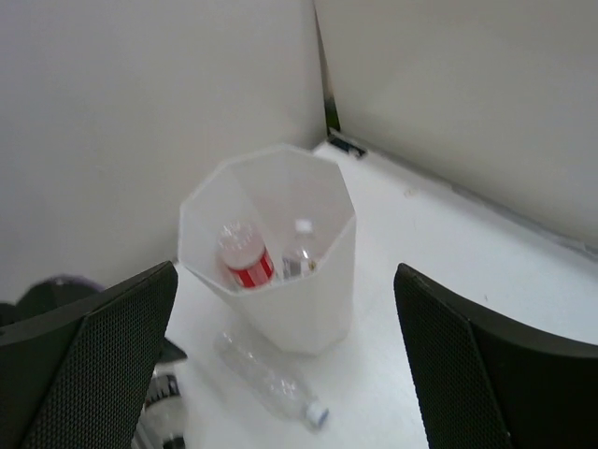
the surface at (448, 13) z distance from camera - 54.2 cm
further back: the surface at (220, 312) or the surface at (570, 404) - the surface at (220, 312)
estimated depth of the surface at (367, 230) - 73.1 cm
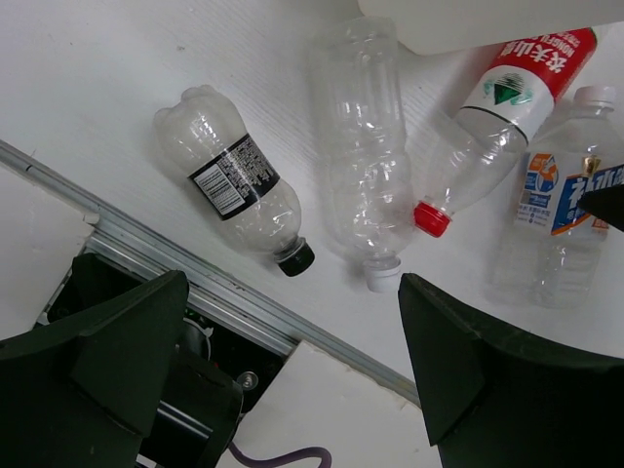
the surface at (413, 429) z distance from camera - 41.1 cm
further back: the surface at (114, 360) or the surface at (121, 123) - the surface at (121, 123)
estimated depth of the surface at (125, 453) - 10.3 cm
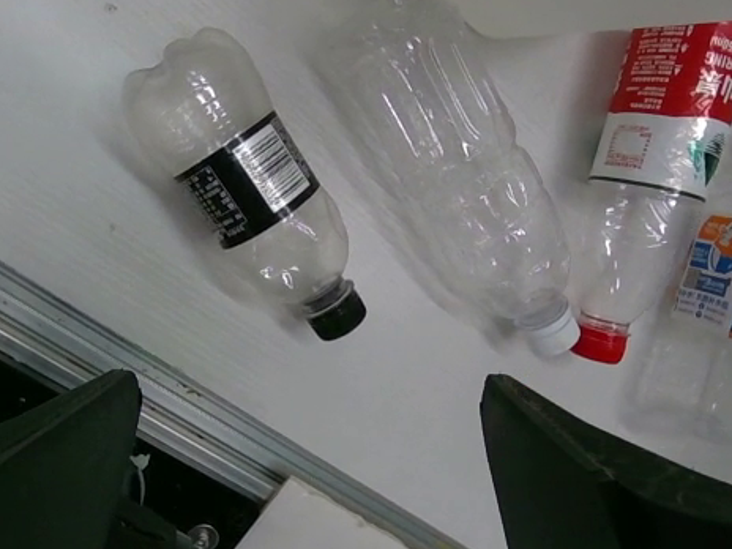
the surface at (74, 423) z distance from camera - 11.2 cm
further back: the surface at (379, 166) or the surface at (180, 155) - the surface at (379, 166)
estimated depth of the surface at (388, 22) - 33.3 cm
